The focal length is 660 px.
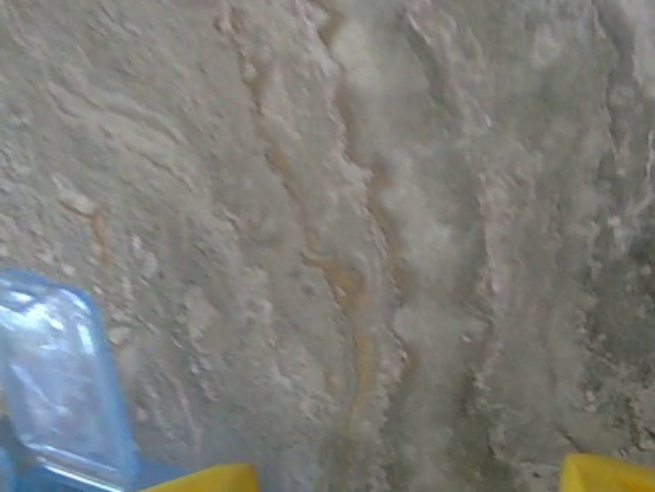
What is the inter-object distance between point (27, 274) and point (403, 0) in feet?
0.35

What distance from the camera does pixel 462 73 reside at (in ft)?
0.39

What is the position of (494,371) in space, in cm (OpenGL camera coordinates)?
(3.0, -2.2, -11.3)

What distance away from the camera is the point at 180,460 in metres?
0.14

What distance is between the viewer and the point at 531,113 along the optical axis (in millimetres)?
113

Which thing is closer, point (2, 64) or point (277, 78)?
point (277, 78)

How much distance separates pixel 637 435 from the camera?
10.2 centimetres

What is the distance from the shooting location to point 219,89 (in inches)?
5.61

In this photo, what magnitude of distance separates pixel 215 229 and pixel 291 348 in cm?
3.0

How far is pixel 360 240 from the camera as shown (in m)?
0.13

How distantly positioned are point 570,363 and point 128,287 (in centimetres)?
9.5

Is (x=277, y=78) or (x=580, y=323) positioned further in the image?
(x=277, y=78)

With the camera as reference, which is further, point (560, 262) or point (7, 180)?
point (7, 180)

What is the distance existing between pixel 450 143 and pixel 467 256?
21 millimetres

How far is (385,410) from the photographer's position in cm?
12.2

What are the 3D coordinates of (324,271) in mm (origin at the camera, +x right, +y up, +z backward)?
(0, -5, -129)

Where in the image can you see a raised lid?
(47,376)

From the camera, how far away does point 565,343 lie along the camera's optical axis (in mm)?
108
